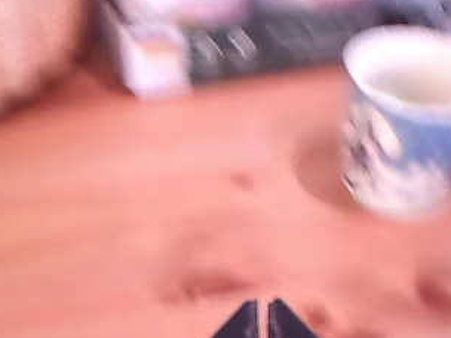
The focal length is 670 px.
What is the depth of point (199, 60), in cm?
48.4
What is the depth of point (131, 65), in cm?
47.1
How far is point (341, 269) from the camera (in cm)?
37.5
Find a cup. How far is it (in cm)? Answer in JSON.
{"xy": [426, 97], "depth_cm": 42.5}
